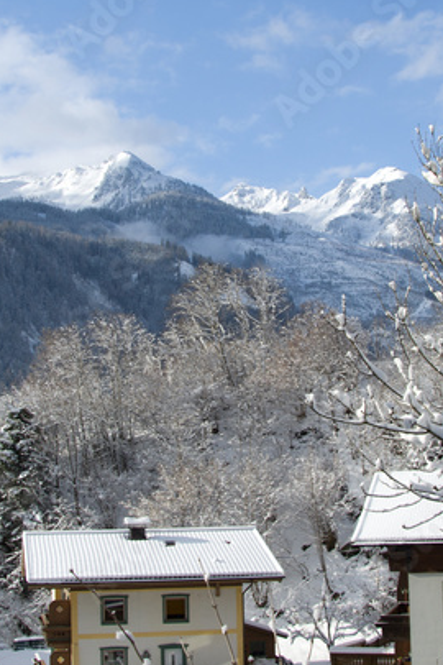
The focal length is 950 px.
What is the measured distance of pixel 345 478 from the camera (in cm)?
5222

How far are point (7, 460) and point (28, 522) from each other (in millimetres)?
4495

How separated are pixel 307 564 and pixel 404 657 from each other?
2147cm

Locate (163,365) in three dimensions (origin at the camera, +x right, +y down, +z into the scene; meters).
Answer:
(-4.32, 2.44, 71.53)

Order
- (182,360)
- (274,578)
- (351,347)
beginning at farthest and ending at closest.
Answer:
(182,360) → (274,578) → (351,347)

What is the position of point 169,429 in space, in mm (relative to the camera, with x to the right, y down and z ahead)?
(-3210, 6062, 60137)

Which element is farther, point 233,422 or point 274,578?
point 233,422

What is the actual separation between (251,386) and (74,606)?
105 feet

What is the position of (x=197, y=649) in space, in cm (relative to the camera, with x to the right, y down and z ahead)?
(-78, 1061, 3238)

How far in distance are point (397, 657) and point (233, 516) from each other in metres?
24.2

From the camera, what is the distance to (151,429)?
202ft

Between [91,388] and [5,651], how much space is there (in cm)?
2341

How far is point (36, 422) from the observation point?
58.2 meters

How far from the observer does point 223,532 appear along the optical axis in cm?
3585

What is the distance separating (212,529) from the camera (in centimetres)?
3633

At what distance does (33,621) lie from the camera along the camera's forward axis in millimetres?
46075

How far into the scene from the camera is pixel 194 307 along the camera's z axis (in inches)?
2793

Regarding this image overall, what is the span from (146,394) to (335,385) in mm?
57086

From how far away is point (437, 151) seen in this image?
327 inches

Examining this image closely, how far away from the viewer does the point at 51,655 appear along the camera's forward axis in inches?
1275

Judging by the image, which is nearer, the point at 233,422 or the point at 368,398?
the point at 368,398

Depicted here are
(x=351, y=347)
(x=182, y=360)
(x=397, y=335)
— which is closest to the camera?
(x=351, y=347)

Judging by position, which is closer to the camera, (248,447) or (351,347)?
(351,347)
